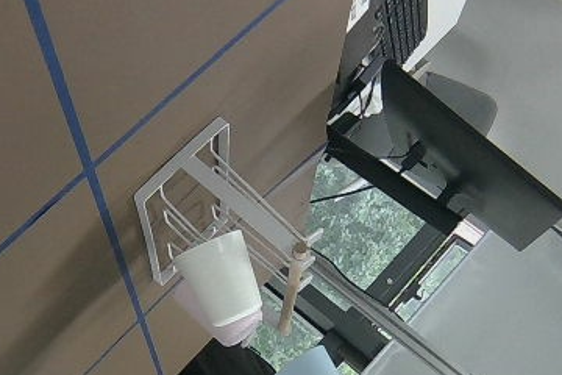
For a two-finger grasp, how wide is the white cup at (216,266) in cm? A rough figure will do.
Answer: about 6 cm
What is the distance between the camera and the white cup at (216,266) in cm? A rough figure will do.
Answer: about 72 cm
